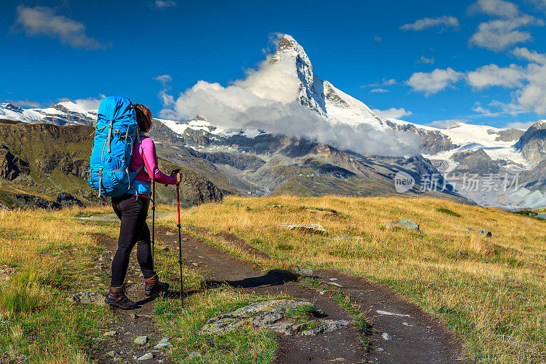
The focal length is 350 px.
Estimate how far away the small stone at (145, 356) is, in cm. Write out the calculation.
Edge pixels: (137, 359), (153, 356)
Actual size ≈ 25.4 cm
Size in the image = √((153 - 137)² + (359 - 356)²) = 16 px
Distance from the camera = focal length · actual size / size in the image = 350 · 25.4 / 16 = 555.6 cm
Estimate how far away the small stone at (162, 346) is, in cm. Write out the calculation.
Edge pixels: (153, 347), (171, 344)
Actual size ≈ 30.2 cm
Size in the image = √((171 - 153)² + (347 - 344)²) = 18 px
Distance from the camera = focal length · actual size / size in the image = 350 · 30.2 / 18 = 587.2 cm
